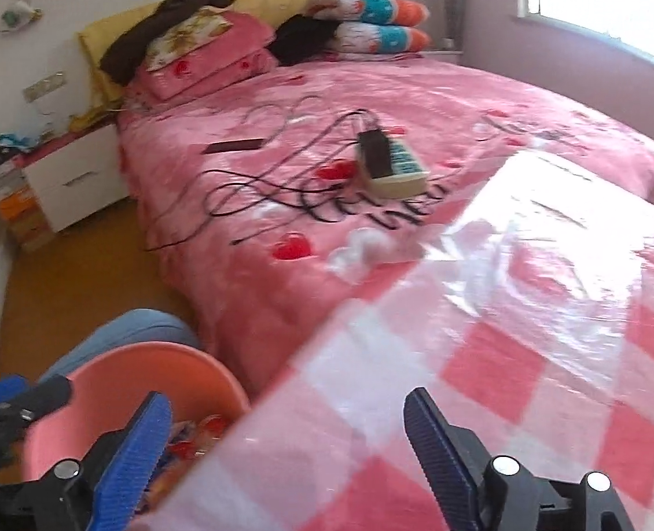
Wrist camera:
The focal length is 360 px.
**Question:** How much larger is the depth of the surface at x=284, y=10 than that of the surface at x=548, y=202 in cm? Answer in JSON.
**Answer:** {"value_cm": 145}

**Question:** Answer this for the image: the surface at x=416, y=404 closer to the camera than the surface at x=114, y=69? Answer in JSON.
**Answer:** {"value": true}

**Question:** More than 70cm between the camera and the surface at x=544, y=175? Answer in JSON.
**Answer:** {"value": false}

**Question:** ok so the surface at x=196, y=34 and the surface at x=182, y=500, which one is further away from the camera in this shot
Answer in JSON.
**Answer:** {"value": "surface at x=196, y=34"}

